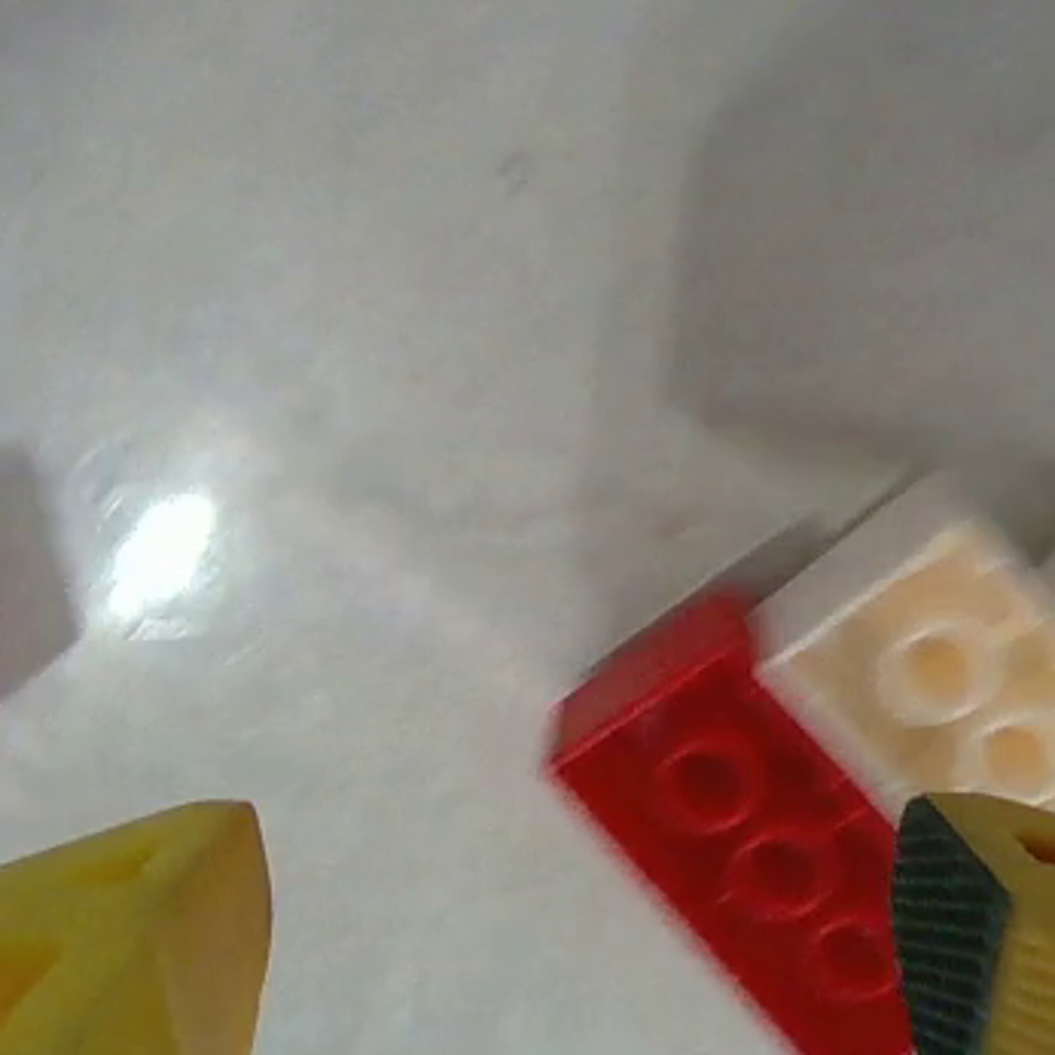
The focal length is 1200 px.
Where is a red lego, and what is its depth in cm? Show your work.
Pixel: (681, 757)
Opposite edges: (676, 910), (857, 791)
Apparent size = √((857 − 676)² + (910 − 791)²) = 217 px
Actual size ≈ 3.0 cm
Depth = focal length × actual size ÷ apparent size = 1200 × 3.0 ÷ 217 = 16.6 cm
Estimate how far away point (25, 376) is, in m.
0.176
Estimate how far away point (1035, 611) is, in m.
0.149
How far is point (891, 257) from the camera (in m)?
0.161
